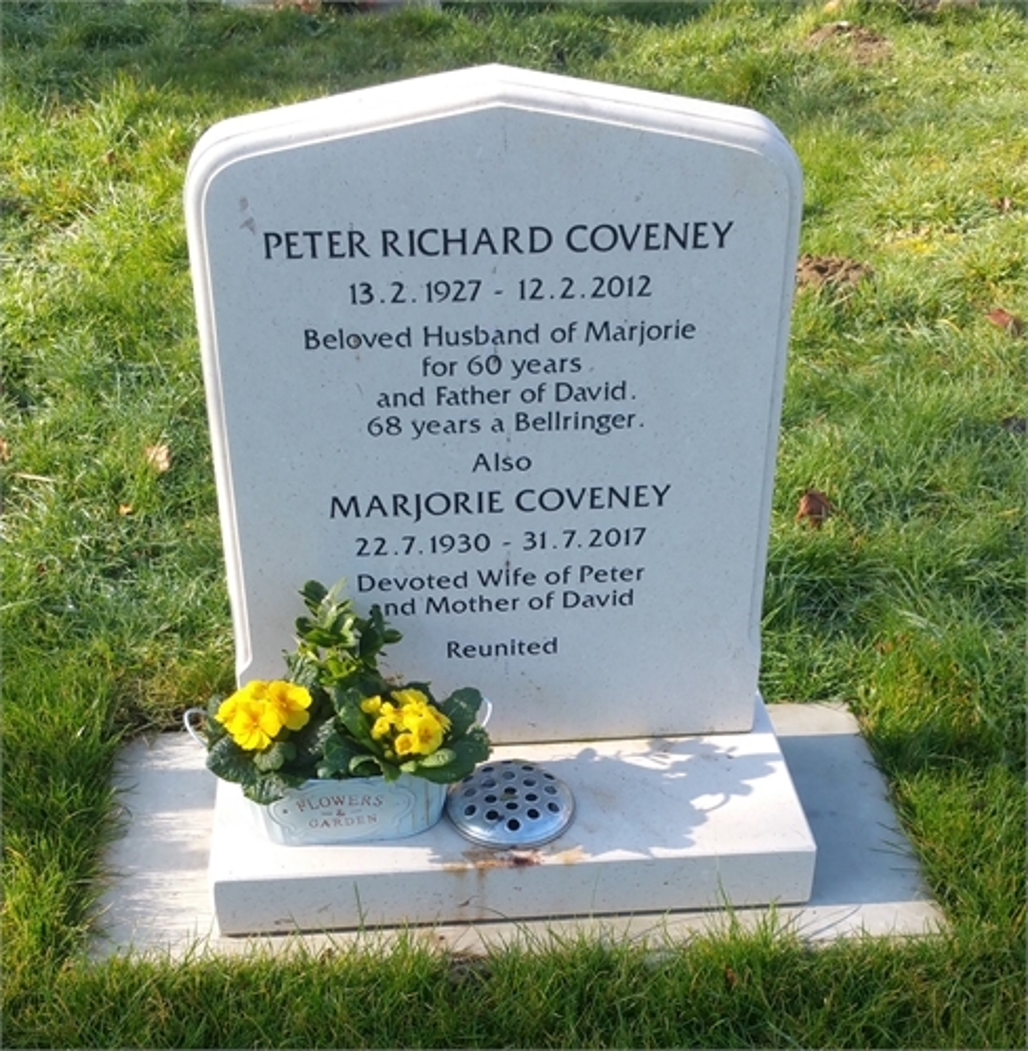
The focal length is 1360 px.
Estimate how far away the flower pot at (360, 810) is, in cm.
242.2
